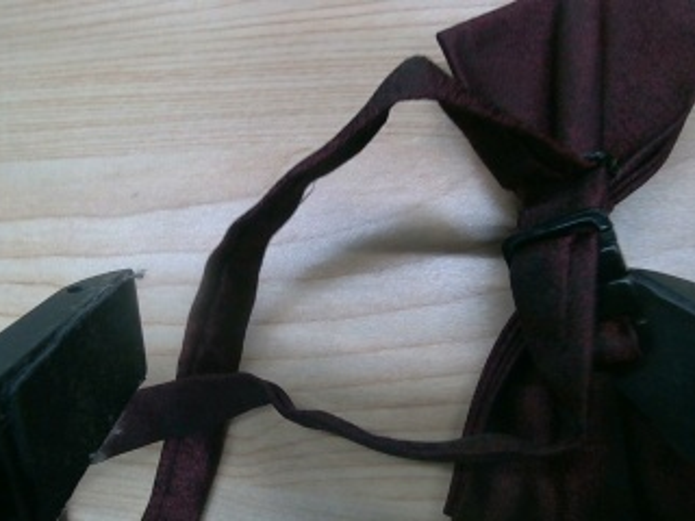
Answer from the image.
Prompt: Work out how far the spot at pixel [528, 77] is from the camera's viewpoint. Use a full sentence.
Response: As far as I can tell, the spot at pixel [528, 77] is 4 in from the camera.

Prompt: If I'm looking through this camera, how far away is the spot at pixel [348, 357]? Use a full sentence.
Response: The range from the camera to the spot at pixel [348, 357] is 4 in.

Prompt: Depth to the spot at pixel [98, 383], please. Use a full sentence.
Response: The spot at pixel [98, 383] is at a depth of 3 in.

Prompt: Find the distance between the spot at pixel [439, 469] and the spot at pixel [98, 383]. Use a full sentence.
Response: A string stretched from the spot at pixel [439, 469] to the spot at pixel [98, 383] would measure 3 in.

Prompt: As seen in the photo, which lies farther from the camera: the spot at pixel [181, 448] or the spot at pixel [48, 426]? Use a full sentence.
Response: Of the spot at pixel [181, 448] and the spot at pixel [48, 426], the more remote from the camera is the spot at pixel [181, 448].

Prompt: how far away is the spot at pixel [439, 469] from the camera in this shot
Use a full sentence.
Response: Relative to the camera, the spot at pixel [439, 469] sits at a depth of 4 in.

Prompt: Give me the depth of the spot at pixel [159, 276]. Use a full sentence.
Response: The scene depth at the spot at pixel [159, 276] is 5 in.

